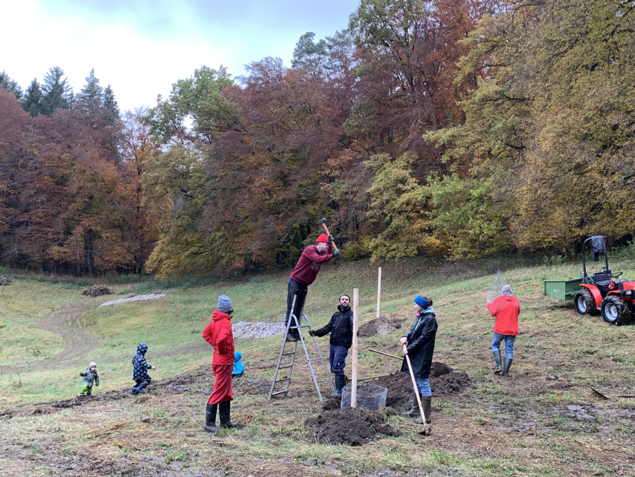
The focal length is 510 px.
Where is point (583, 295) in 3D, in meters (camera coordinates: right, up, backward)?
(7.36, -1.57, -13.75)

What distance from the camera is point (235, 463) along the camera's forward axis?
19.5ft

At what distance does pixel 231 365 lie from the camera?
772cm

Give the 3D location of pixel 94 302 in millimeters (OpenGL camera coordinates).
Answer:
(-16306, -4644, -37704)

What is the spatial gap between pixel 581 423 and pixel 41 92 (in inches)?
2742

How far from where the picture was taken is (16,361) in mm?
21518

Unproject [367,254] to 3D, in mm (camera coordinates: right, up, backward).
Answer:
(3614, -1129, -36642)

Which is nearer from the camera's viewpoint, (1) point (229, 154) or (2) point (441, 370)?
(2) point (441, 370)

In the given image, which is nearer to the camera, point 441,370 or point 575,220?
point 441,370

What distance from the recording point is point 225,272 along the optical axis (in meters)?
42.1

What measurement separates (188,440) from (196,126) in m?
40.6

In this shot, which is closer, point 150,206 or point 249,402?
point 249,402

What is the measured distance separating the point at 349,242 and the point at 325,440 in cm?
2962

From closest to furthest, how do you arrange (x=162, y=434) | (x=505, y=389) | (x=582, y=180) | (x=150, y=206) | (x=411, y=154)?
(x=162, y=434) → (x=505, y=389) → (x=582, y=180) → (x=411, y=154) → (x=150, y=206)

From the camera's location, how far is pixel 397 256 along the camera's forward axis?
31368 mm

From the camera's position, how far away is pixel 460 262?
3056 cm

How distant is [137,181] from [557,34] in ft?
130

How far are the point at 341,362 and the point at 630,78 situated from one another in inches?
708

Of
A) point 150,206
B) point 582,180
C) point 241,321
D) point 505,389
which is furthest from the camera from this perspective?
point 150,206

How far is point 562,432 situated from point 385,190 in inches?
973

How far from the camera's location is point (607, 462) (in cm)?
567

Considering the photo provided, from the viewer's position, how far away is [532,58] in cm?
2219

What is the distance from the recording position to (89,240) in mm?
49506
